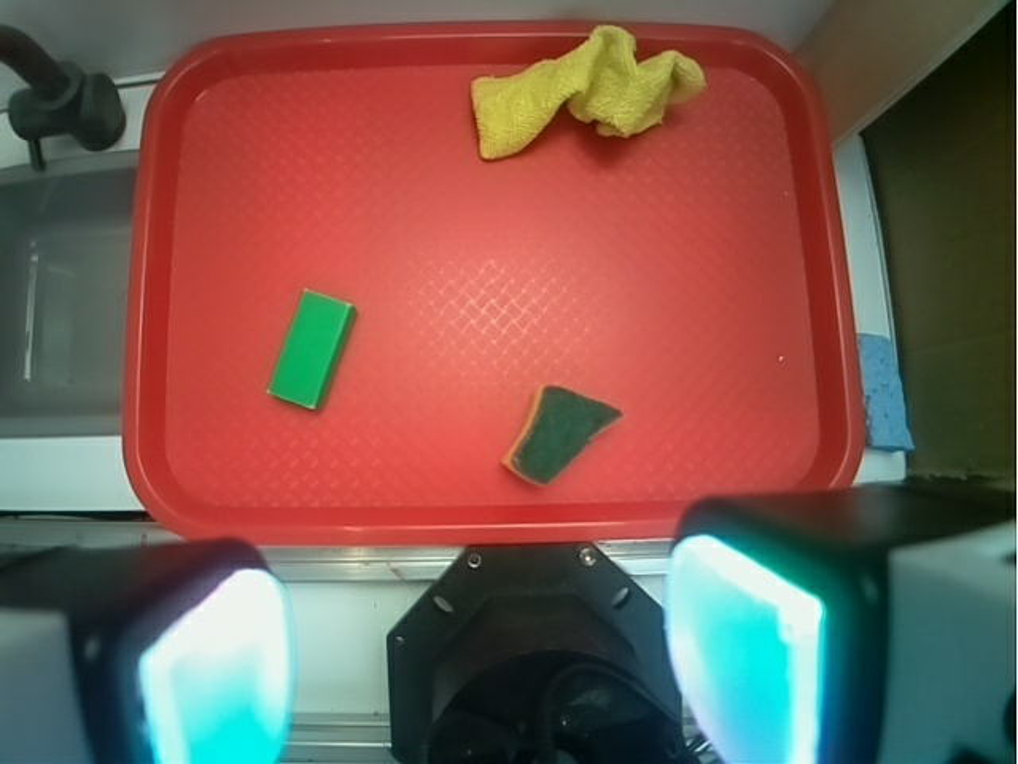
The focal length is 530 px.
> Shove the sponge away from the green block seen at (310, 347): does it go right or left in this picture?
right
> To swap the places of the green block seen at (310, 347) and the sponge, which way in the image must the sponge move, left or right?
left
